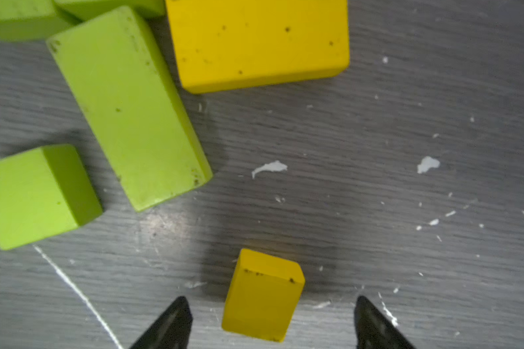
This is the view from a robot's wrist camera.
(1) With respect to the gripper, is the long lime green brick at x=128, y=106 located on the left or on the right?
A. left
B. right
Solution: A
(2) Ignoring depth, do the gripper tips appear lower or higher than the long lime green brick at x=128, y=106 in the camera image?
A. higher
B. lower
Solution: B
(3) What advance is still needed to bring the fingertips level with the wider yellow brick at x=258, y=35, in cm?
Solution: 2.5 centimeters
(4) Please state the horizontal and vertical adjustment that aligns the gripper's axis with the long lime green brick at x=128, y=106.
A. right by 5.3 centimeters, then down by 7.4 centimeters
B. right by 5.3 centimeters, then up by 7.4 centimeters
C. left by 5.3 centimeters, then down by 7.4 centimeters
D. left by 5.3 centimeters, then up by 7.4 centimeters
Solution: D
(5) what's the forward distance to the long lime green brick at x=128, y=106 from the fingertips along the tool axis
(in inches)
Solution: 0.7 inches
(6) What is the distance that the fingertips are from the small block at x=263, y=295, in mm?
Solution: 8 millimeters
